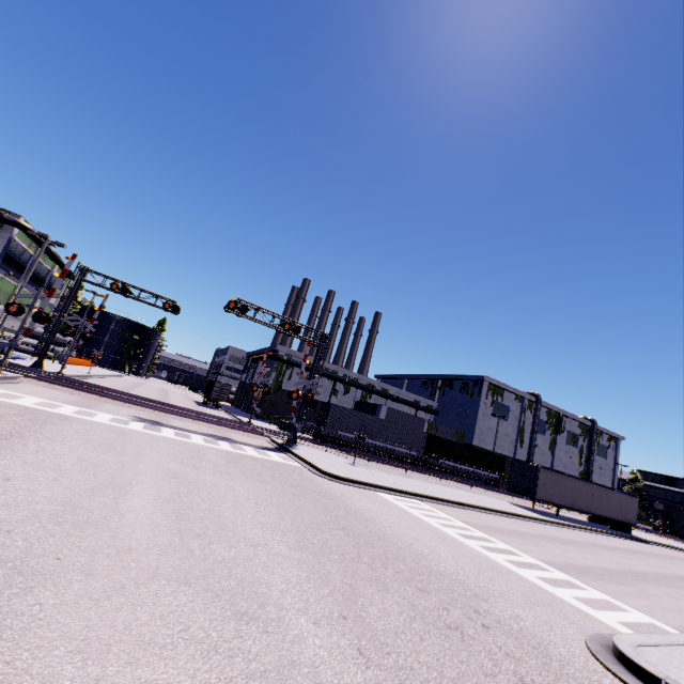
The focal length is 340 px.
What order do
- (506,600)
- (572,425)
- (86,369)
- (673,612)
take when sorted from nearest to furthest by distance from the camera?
(506,600) → (673,612) → (86,369) → (572,425)

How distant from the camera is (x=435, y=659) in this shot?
466cm

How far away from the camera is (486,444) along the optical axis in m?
53.5

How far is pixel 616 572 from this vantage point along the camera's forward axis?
14.1 m

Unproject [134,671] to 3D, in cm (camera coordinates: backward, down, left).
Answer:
(-316, 304, 192)

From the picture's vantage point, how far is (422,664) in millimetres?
4484

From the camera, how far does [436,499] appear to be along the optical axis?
1917 centimetres

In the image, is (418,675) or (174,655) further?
(418,675)

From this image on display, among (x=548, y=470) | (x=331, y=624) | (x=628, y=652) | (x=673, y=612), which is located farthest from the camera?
(x=548, y=470)

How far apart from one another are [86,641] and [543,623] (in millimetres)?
7949

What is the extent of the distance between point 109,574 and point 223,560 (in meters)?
1.74

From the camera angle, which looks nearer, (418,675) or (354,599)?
(418,675)

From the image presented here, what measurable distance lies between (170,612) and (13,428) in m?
9.43

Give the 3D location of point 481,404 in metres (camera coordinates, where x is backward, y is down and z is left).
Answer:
(-53.03, 9.69, -21.63)

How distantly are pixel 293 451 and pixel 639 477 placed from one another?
76.5 meters

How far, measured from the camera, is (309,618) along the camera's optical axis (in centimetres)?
477

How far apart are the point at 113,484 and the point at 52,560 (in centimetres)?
359

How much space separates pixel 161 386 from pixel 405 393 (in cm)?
4902

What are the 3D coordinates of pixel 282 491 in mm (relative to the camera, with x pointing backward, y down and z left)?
(-11586, 5051, 2009)

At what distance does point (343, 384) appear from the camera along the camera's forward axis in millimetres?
52750

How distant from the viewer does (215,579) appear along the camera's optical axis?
5055 millimetres

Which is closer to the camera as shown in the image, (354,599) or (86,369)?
(354,599)

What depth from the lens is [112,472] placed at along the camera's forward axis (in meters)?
8.45
